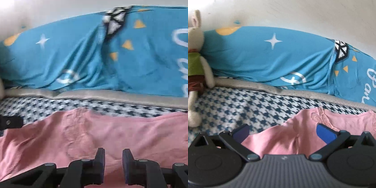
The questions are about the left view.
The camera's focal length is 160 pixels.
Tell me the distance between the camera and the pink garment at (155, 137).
Roughly 23.3 cm from the viewpoint.
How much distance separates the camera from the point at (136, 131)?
The camera is 25.5 cm from the point at (136, 131).
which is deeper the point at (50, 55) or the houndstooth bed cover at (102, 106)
The point at (50, 55) is further.
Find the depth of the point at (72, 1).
Roughly 41.4 cm.
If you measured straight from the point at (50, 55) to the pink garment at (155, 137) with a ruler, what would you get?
Approximately 32.2 cm.
